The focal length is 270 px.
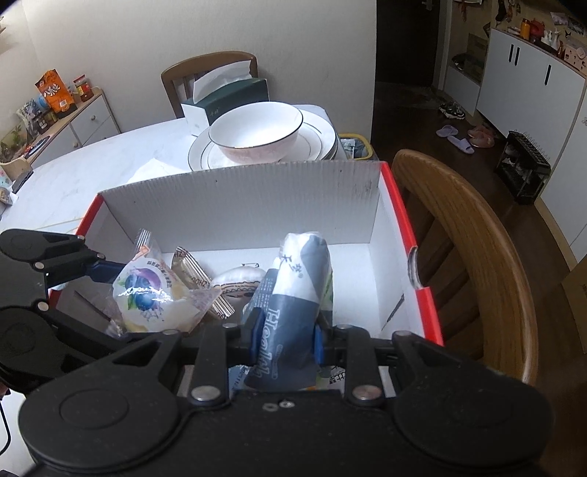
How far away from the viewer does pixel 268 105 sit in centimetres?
33.2

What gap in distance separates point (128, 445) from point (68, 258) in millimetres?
173

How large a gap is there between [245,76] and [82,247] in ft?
1.468

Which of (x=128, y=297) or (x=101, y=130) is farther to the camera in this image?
(x=101, y=130)

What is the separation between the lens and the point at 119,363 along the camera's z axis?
6.4 centimetres

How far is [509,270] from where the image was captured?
219mm

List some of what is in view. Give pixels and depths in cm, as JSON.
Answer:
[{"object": "counter", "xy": [91, 172], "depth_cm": 47.7}, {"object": "grey pouch", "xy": [297, 293], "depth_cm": 11.0}]

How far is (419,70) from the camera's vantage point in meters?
2.148

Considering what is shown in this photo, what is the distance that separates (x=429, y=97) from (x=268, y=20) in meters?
2.086

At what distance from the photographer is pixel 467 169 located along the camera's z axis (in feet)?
4.885

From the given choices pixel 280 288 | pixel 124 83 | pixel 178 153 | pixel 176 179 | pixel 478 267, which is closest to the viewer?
pixel 280 288

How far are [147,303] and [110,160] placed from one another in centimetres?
49.7

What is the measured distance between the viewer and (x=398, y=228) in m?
0.176

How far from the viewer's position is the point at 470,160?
5.062 feet

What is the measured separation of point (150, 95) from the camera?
1037mm

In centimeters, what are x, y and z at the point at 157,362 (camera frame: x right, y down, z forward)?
(-3.6, 3.1, 6.5)

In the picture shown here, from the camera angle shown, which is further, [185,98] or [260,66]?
[185,98]

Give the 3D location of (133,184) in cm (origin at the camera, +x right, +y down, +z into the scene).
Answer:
(-14.7, -6.3, 22.6)
